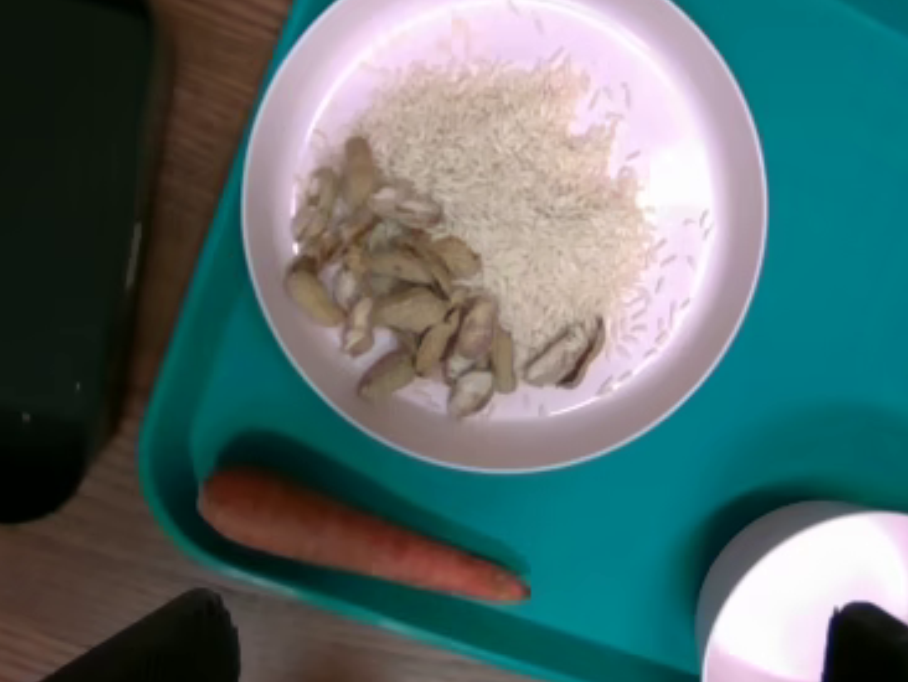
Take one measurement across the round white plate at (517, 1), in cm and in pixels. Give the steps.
Physical span ≈ 18.6 cm
Edge pixels: (244, 205), (765, 205)
Apparent span = 765 - 244 = 521 px
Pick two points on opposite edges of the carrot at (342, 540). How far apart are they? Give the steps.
Physical span ≈ 11.9 cm
Edge pixels: (205, 489), (505, 602)
Apparent span = sqrt((505 - 205)^2 + (602 - 489)^2) = 321 px
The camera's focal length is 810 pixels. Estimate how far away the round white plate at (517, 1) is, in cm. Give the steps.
Distance = focal length * physical span / apparent span = 810 * 18.6 / 521 = 28.9 cm
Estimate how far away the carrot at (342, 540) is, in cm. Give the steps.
Distance = focal length * physical span / apparent span = 810 * 11.9 / 321 = 30.0 cm
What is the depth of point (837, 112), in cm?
31.4
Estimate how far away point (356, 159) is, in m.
0.28
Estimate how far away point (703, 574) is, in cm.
33.6
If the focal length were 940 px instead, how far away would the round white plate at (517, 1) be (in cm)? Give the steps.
Distance = focal length * physical span / apparent span = 940 * 18.6 / 521 = 33.6 cm
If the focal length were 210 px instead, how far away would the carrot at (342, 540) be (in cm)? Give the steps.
Distance = focal length * physical span / apparent span = 210 * 11.9 / 321 = 7.8 cm
